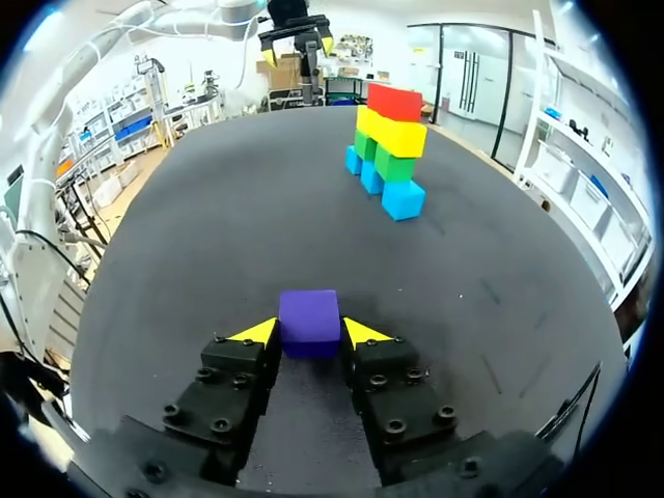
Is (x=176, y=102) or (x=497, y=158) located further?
(x=176, y=102)

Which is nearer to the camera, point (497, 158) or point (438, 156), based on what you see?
point (438, 156)

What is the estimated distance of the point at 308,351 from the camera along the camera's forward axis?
0.326 feet

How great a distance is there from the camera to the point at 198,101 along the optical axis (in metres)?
1.552

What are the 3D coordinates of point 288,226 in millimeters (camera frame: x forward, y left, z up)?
(198, 26, 13)

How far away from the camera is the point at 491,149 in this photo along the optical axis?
2560mm

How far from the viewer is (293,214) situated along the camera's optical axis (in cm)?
21.1

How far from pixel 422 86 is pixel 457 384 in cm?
539.5

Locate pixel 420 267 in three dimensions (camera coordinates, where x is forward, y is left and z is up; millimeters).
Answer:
(161, -82, -21)

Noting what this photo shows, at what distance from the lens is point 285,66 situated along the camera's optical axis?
2873 millimetres

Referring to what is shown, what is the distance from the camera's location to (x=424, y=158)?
32.3 cm

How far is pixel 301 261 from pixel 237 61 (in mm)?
4378

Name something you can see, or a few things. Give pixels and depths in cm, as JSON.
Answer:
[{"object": "purple cube", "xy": [309, 314], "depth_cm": 9.7}]

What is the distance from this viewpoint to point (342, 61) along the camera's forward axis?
3.281 m

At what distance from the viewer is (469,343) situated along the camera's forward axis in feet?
0.364

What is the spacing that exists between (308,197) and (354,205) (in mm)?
49

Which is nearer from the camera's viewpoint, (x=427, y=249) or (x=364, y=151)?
(x=427, y=249)

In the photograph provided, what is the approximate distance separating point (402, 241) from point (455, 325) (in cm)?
8.7
